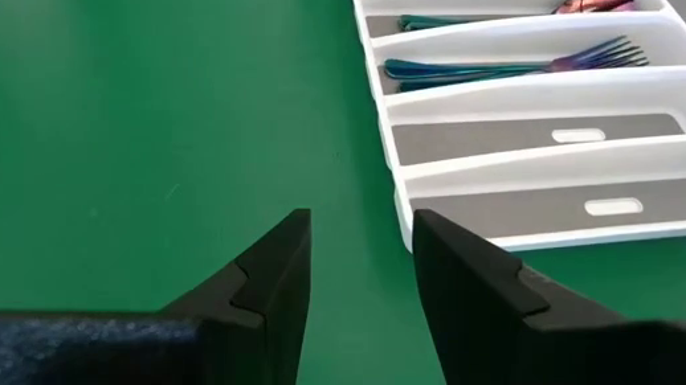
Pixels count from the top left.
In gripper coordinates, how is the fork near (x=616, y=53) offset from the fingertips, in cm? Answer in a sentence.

Go 23.2 cm to the right, 0.6 cm up and 26.2 cm forward.

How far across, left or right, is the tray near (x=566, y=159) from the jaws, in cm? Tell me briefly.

Something like 15.0 cm to the right.

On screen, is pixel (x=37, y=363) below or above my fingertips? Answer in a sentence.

In the photo, pixel (x=37, y=363) is below the fingertips.

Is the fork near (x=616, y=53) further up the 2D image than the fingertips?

Yes.

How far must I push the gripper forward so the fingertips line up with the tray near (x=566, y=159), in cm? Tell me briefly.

That'd be 16.6 cm.

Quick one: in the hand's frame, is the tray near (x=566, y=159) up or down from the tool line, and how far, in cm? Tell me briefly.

You'd move 5.0 cm down.

